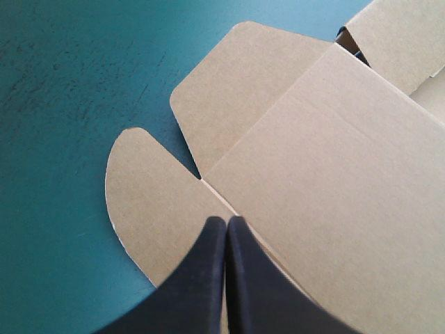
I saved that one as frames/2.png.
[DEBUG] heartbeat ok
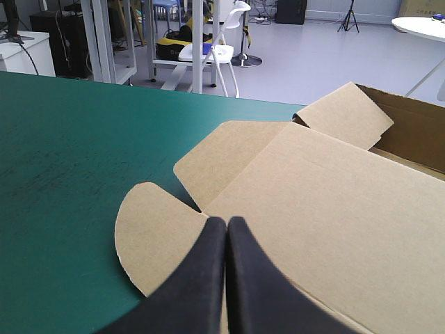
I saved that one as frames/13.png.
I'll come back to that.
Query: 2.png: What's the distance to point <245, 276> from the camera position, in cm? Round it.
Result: 8 centimeters.
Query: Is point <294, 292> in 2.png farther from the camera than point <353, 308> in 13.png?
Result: Nope.
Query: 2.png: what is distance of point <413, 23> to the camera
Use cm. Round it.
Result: 35 centimeters.
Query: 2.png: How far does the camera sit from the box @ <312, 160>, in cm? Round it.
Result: 32 centimeters.
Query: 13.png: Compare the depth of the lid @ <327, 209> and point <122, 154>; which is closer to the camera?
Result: The lid @ <327, 209>.
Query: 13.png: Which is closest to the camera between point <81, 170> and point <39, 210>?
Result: Point <39, 210>.
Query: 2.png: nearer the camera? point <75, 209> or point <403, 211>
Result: Point <403, 211>.
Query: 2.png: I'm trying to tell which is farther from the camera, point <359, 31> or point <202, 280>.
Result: Point <359, 31>.
